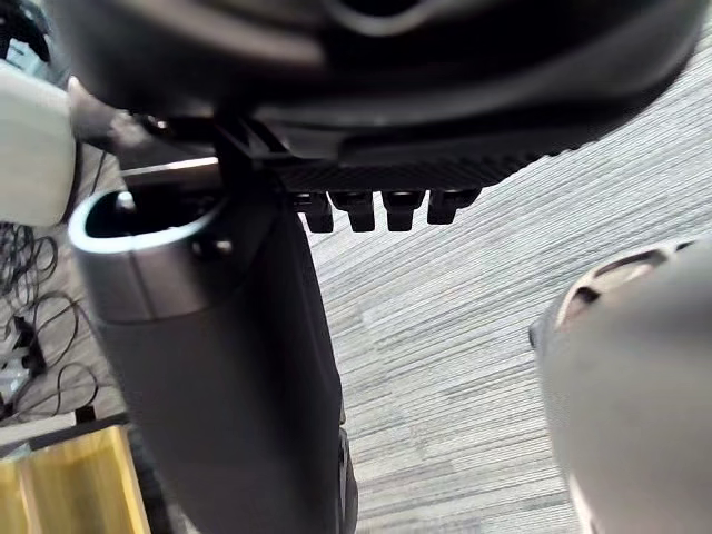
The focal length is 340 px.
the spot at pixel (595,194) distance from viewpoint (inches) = 18.6
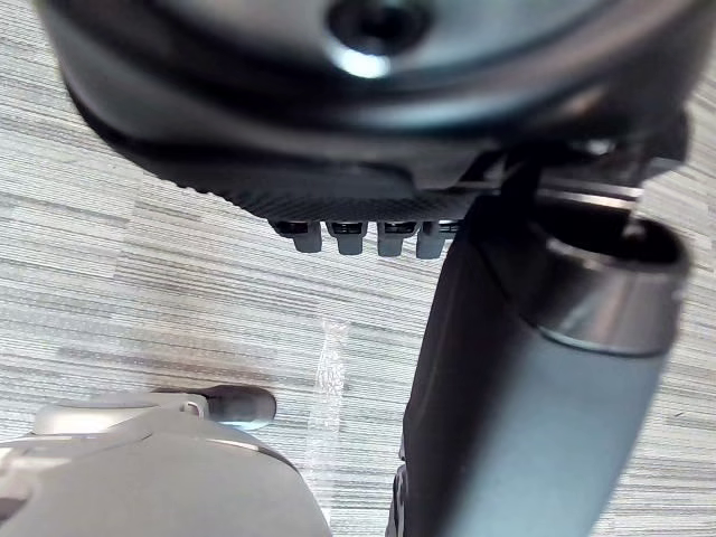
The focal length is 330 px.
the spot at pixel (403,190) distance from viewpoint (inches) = 2.4
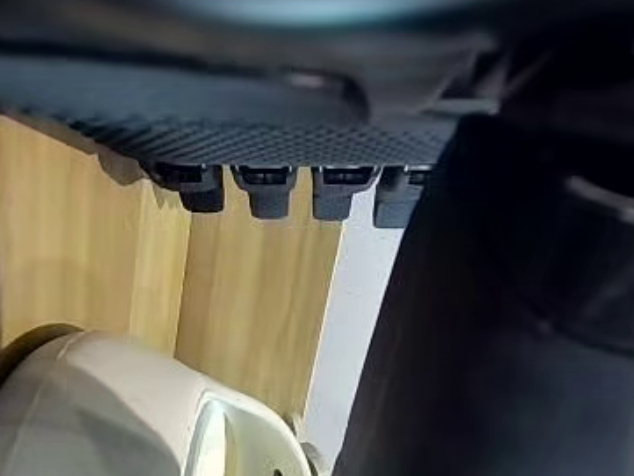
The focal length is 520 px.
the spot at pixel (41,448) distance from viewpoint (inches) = 3.1
